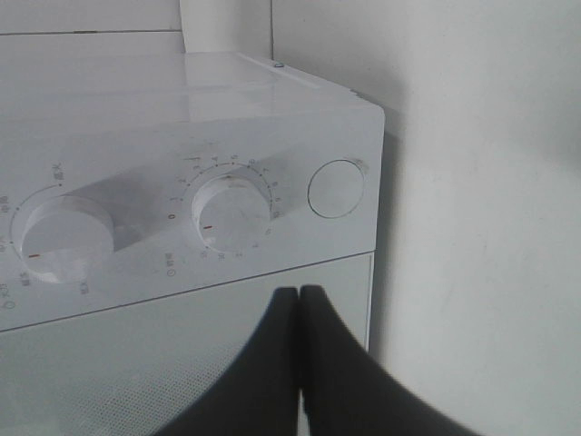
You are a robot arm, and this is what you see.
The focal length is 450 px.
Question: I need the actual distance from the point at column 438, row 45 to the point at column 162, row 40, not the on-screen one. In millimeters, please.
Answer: 836

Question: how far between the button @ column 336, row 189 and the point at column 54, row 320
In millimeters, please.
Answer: 159

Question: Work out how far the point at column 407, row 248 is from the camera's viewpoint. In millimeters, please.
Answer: 267

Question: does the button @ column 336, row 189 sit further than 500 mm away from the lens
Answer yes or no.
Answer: No

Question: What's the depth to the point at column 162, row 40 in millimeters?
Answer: 947

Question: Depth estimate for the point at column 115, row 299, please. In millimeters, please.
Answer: 233

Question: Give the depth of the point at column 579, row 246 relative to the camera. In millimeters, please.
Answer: 163

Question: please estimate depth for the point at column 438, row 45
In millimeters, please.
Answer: 227

